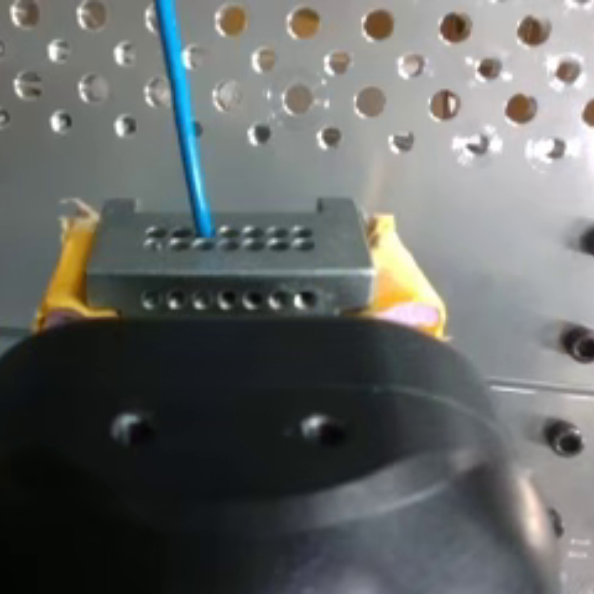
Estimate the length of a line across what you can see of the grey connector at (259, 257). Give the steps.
Actual span: about 4.3 cm
Opposite edges: (90, 257), (370, 257)
Span in the image = 370 - 90 = 280 px
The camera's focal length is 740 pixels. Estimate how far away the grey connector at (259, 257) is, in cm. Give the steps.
Distance from the camera = focal length * actual span / span in the image = 740 * 4.3 / 280 = 11.4 cm
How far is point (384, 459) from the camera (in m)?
0.064
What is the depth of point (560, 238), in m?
0.210
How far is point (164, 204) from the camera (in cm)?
22.6
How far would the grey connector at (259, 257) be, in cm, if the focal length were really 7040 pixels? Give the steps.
Distance from the camera = focal length * actual span / span in the image = 7040 * 4.3 / 280 = 108.1 cm
